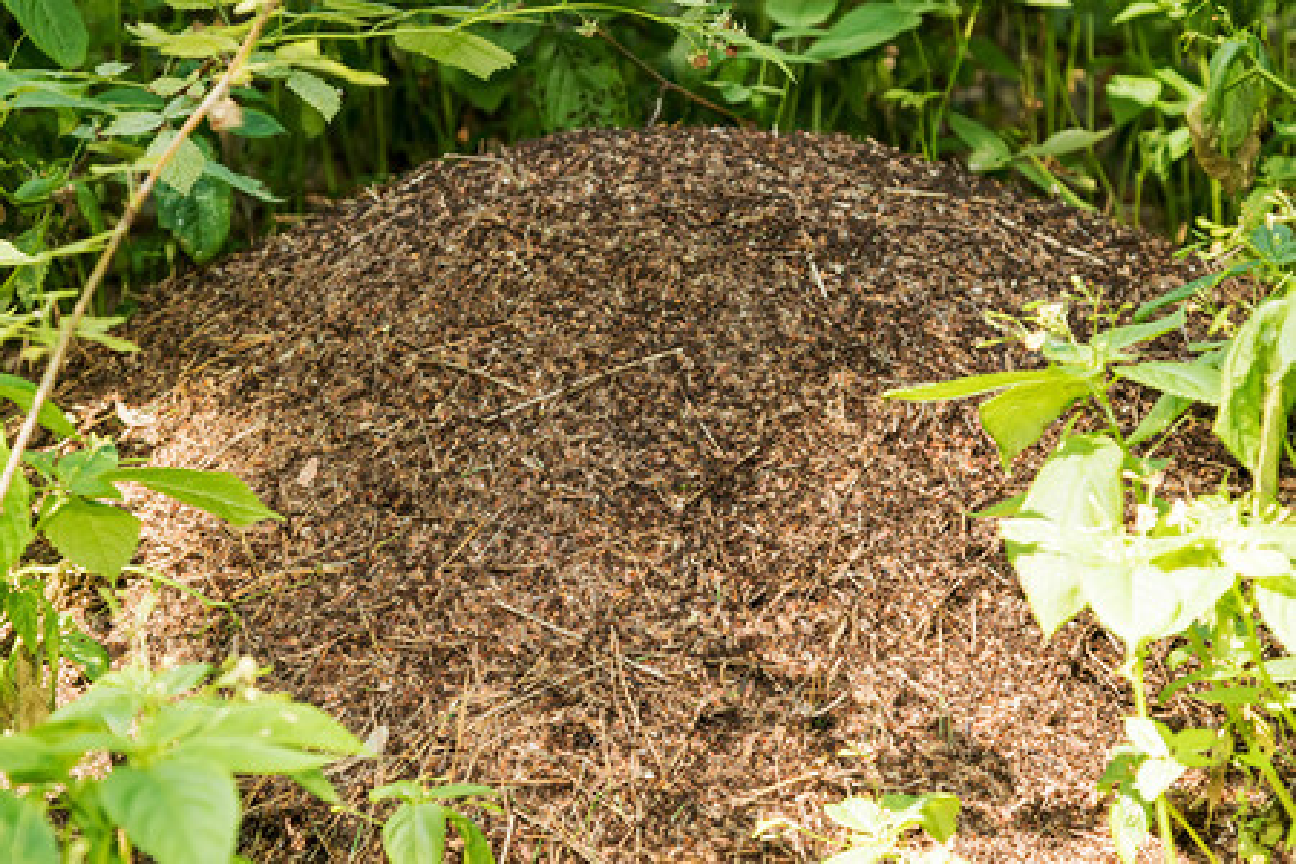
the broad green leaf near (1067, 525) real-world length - 10 centimetres
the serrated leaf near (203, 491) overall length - 10 centimetres
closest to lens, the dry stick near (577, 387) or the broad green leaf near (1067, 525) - The broad green leaf
